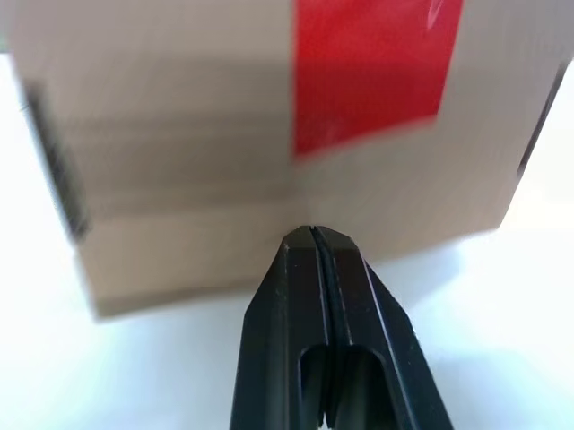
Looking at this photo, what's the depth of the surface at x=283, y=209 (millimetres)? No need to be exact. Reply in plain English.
That's 90 millimetres.
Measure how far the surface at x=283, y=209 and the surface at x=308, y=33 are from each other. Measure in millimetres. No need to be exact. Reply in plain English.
That's roughly 40 millimetres.
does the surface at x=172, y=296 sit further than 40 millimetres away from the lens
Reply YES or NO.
YES
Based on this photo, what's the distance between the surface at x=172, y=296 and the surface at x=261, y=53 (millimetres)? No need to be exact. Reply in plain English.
Somewhere around 62 millimetres.
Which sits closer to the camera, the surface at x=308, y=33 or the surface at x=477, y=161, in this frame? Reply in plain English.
The surface at x=308, y=33 is nearer.
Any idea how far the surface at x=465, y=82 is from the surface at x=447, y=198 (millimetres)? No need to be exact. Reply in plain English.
I'd say 35 millimetres.
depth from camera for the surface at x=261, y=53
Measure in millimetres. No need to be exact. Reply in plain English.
I'd estimate 69 millimetres.
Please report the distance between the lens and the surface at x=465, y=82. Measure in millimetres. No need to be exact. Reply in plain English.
Maybe 91 millimetres.
